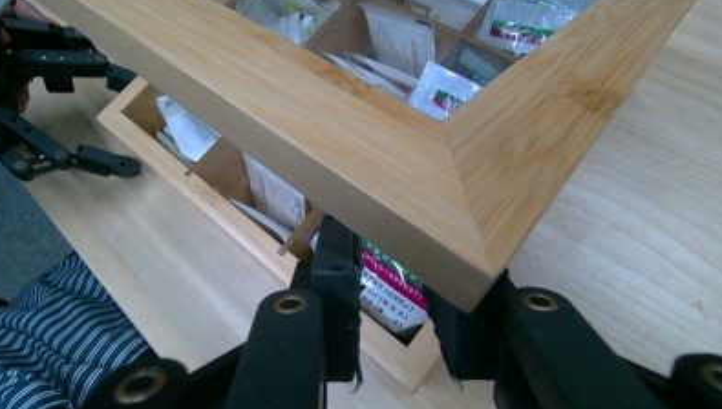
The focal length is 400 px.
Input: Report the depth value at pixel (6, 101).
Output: Approximately 26.4 centimetres
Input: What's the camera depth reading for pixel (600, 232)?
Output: Approximately 22.6 centimetres
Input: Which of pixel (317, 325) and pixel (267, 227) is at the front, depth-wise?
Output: Pixel (317, 325)
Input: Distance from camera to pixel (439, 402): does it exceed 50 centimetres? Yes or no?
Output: No
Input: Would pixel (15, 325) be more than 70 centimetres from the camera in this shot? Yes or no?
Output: No
